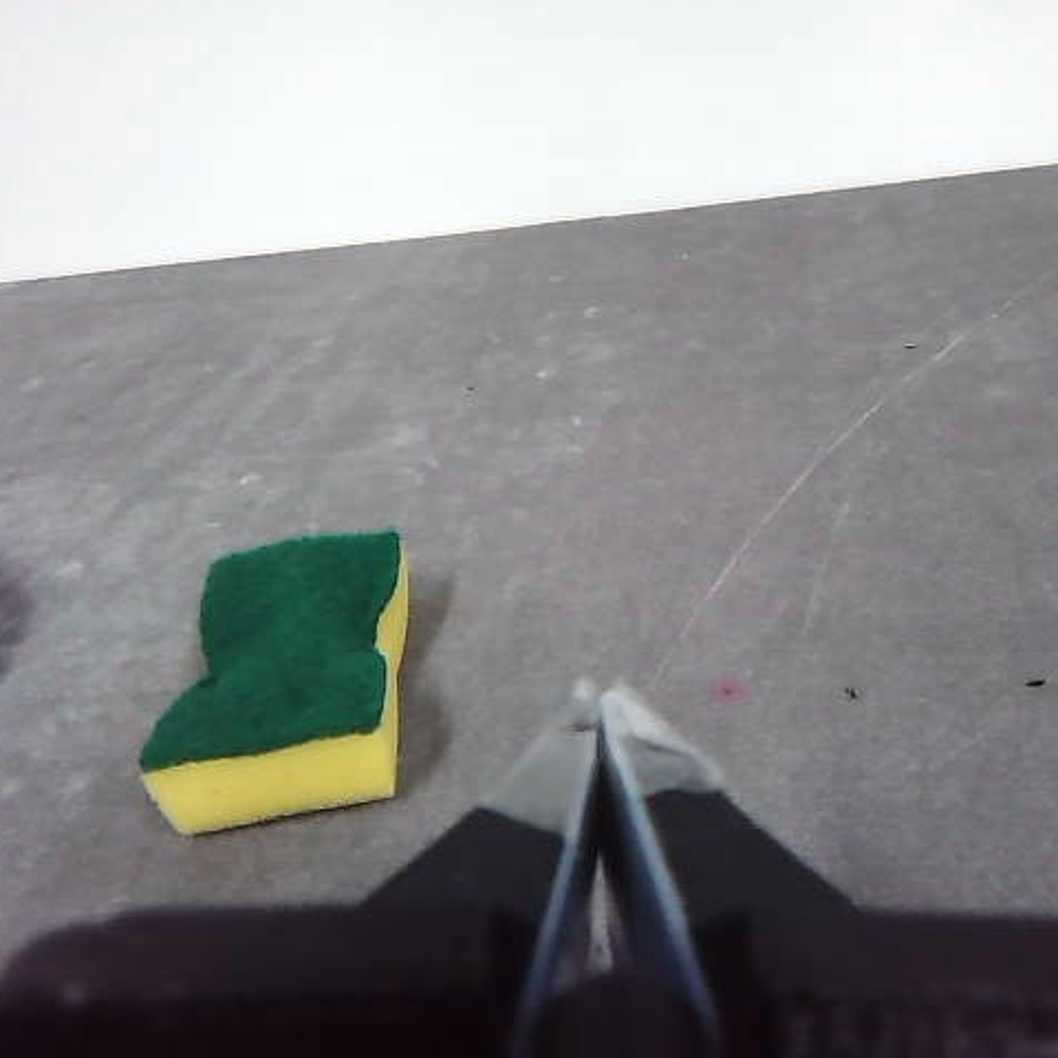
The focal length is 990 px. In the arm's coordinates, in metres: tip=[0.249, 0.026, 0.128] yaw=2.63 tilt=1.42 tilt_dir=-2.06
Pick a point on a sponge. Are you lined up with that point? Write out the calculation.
Sponge: pixel (294, 673)
Where the gripper would land if lowered straight down: below the picture
Gap right in the picture ≈ -0.099 m
Gap up in the picture ≈ 0.129 m
Picture right, in the arm's axes = (cos(yaw), sin(yaw)) = (cos(2.63), sin(2.63)) = (-0.872, 0.490)
Picture up, in the arm's axes = (-sin(yaw), cos(yaw)) = (-0.490, -0.872)
Move = gap right × picture right + gap up × picture up = -0.099 × (-0.872, 0.490) + 0.129 × (-0.490, -0.872) = (0.023, -0.161) m
Target = tip + move = (0.249, 0.026) + (0.023, -0.161) = (0.272, -0.135) m
Distance to move = √(0.023² + (-0.161)²) = 0.163 m
Lined up (within 0.02 m)? 0.163 ≥ 0.02, so no
